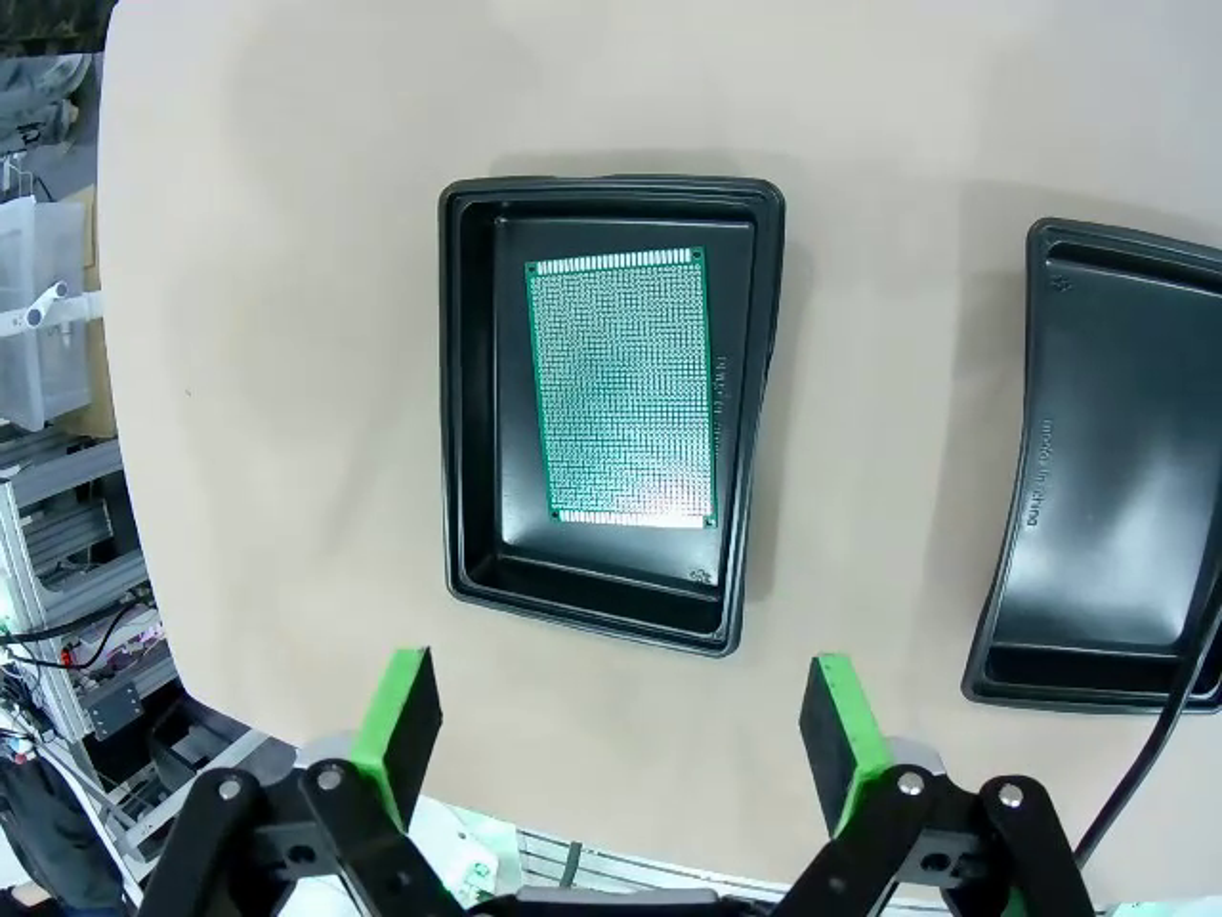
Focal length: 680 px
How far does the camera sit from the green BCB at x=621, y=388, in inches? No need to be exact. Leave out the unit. 12
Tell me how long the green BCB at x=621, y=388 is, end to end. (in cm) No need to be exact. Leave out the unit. 12
